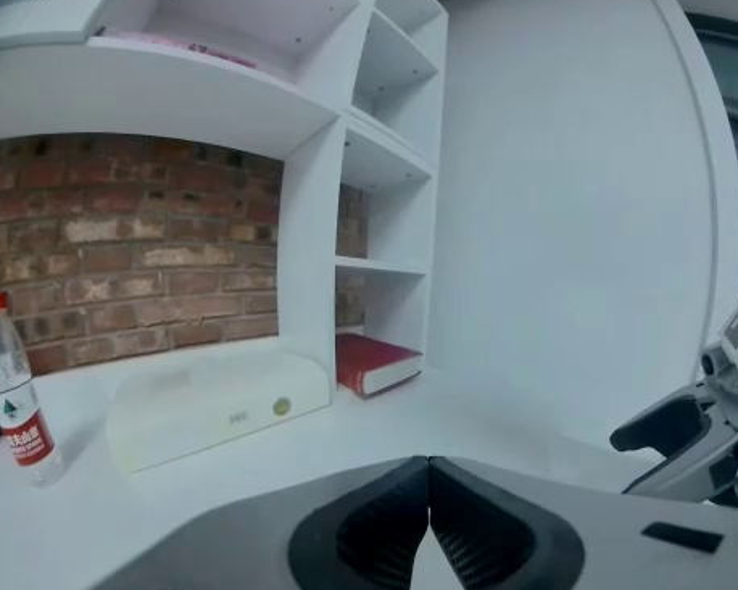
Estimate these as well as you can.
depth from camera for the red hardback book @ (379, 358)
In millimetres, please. 490 millimetres
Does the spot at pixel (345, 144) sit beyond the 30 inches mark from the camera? No
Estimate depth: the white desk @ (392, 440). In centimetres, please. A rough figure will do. 30 centimetres
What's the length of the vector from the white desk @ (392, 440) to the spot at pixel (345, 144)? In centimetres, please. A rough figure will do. 54 centimetres
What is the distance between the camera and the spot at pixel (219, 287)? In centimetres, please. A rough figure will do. 58 centimetres
